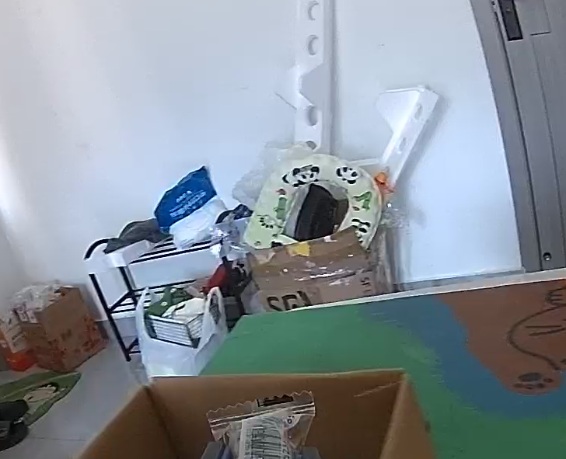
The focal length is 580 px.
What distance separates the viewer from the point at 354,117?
6.247 ft

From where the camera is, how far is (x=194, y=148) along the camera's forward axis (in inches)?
83.90

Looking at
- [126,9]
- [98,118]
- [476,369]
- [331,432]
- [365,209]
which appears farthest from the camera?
[98,118]

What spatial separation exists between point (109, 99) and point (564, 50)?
163.7 cm

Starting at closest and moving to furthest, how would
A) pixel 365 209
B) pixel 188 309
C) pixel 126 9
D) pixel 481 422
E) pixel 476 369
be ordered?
pixel 481 422, pixel 476 369, pixel 365 209, pixel 188 309, pixel 126 9

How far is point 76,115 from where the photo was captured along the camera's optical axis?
223.1 centimetres

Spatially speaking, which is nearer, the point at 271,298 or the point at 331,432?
the point at 331,432

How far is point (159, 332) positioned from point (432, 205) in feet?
3.319

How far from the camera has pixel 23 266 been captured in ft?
8.552

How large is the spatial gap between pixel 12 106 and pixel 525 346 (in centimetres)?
240.5

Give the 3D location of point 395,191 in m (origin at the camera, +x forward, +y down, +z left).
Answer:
(1.951, -0.134, -0.379)

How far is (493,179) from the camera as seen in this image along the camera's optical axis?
6.049ft

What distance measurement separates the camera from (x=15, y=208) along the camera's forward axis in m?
2.503

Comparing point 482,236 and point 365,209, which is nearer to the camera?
point 365,209

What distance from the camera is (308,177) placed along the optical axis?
5.520 feet

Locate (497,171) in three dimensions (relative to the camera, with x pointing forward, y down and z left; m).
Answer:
(1.831, -0.208, -0.706)

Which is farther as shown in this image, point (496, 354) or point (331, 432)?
point (496, 354)

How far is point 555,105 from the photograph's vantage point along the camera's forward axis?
1.704 m

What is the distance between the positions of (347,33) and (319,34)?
9.5 centimetres

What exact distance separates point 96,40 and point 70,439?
4.902 feet

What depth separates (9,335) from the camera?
2.445 m

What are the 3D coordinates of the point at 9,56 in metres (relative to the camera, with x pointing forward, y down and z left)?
(2.225, -0.779, 1.146)

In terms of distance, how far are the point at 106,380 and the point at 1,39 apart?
1527 millimetres
